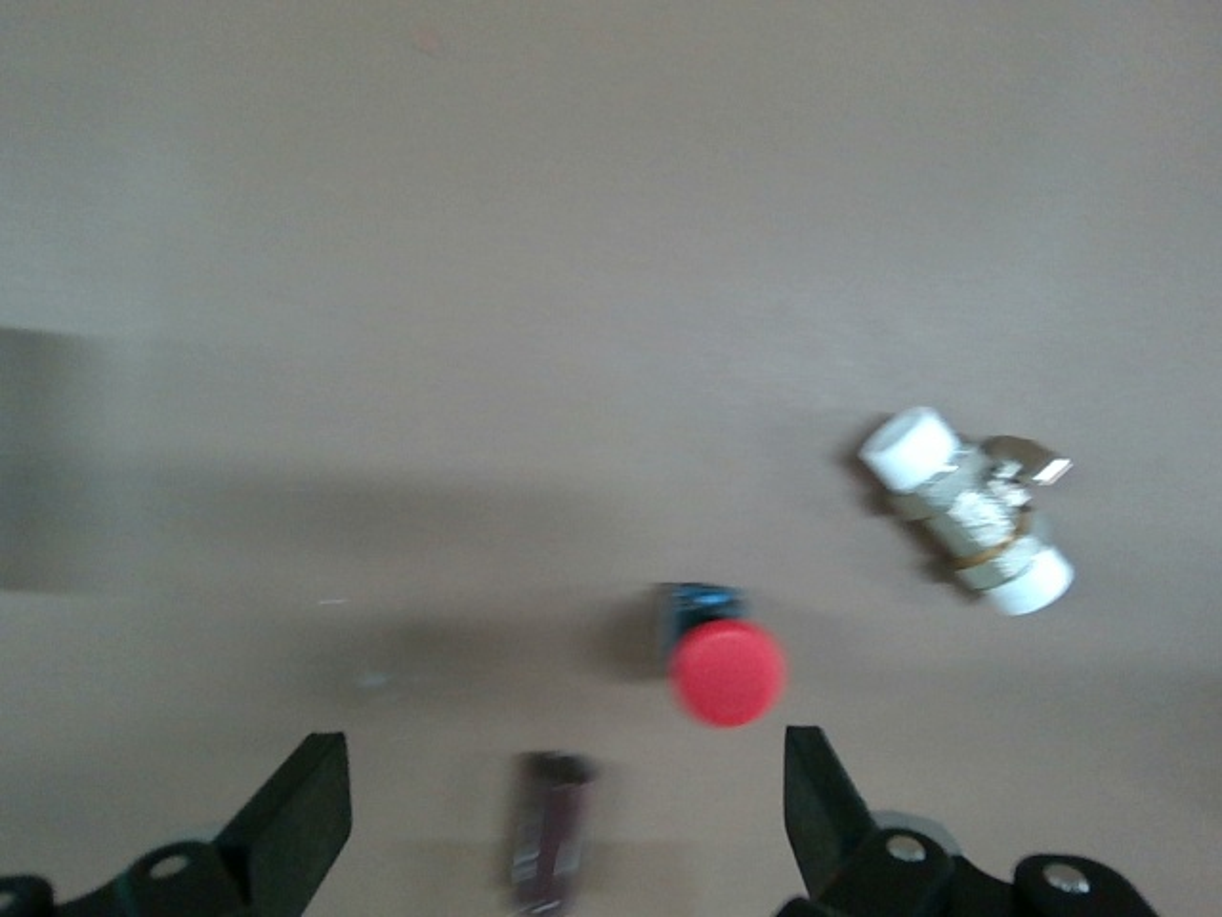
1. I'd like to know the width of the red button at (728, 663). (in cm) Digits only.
3.9
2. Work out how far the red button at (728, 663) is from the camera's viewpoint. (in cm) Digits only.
25.9
